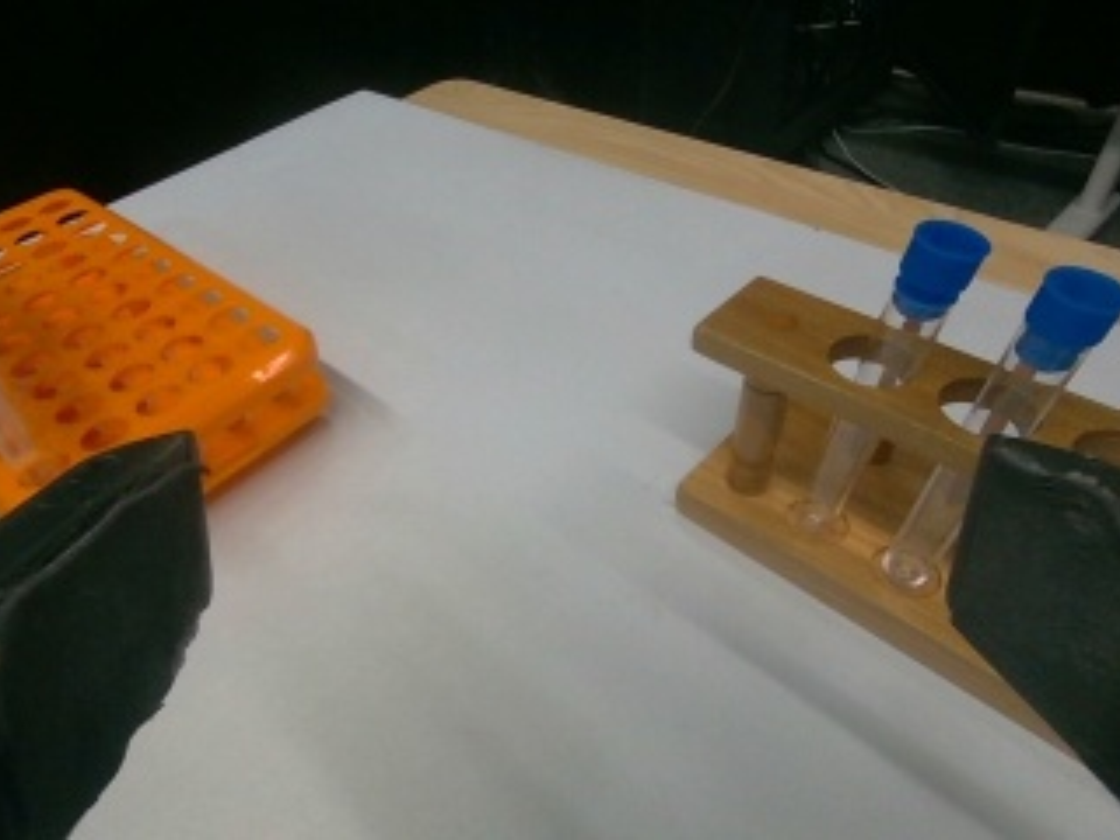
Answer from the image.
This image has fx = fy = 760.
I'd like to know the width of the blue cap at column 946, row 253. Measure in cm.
1.4 centimetres

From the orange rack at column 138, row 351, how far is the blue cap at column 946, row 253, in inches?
11.1 inches

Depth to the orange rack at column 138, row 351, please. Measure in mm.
307 millimetres

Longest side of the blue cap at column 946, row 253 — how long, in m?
0.022 metres

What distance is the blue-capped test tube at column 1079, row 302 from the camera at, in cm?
15.6 centimetres

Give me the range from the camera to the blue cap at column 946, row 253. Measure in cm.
16.8 centimetres

